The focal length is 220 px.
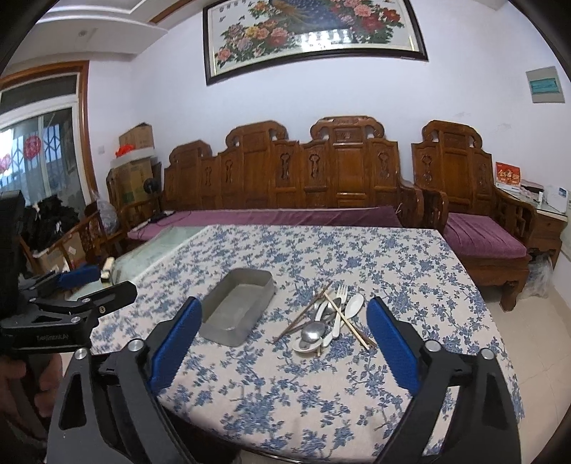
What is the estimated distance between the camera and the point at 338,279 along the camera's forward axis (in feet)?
1.87

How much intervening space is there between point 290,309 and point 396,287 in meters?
0.27

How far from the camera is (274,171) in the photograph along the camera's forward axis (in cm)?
159.0

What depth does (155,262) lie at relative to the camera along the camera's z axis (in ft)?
2.52

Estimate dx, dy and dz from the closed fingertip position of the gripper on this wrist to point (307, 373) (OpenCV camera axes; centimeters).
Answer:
(3.9, 19.2, 20.0)

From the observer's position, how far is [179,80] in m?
1.55

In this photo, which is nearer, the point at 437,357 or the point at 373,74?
the point at 437,357

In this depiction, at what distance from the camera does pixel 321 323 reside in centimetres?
41.2

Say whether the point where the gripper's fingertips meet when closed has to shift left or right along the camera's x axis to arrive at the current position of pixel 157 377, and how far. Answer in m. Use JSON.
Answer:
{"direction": "left", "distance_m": 0.050}

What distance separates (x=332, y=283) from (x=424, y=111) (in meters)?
1.46

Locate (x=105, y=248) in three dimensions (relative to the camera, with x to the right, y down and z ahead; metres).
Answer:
(-1.348, 0.058, 1.259)

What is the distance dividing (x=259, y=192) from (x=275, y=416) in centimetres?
155.0

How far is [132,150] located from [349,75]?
2.02m

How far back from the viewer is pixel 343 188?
1.45 metres

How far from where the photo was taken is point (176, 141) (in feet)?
6.05

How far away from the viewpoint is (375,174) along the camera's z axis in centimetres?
135.8

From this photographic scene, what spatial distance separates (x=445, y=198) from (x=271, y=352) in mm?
930

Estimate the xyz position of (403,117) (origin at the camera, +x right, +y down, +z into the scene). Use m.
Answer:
(0.837, -0.862, 1.199)

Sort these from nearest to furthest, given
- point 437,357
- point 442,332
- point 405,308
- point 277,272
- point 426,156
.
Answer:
point 437,357 < point 442,332 < point 405,308 < point 277,272 < point 426,156

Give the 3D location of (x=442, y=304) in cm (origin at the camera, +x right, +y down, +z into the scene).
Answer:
(37.5, 15.1, 40.6)

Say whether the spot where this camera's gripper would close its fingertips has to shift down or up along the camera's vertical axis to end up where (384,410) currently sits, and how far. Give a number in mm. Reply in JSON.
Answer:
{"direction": "down", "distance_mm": 222}

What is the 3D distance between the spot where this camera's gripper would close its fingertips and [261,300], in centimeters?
36.5

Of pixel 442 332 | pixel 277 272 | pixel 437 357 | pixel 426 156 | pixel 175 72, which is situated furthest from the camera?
pixel 175 72

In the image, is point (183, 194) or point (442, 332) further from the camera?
point (183, 194)

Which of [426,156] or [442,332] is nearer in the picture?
[442,332]

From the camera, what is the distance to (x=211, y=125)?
1671 millimetres

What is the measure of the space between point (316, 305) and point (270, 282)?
122mm
